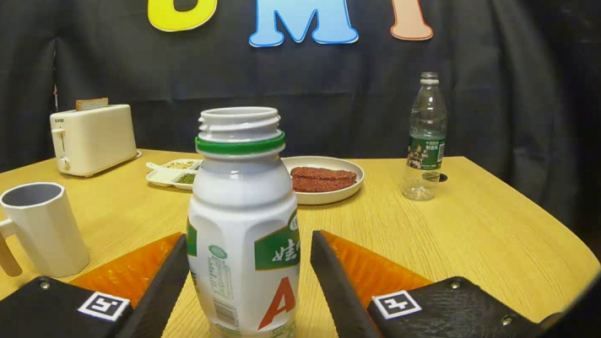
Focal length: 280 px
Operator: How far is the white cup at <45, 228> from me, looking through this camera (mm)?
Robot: About 177 mm.
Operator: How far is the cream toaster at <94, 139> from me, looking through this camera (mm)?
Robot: About 512 mm.
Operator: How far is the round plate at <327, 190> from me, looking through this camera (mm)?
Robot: About 460 mm.
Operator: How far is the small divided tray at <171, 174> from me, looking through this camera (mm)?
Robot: About 524 mm.
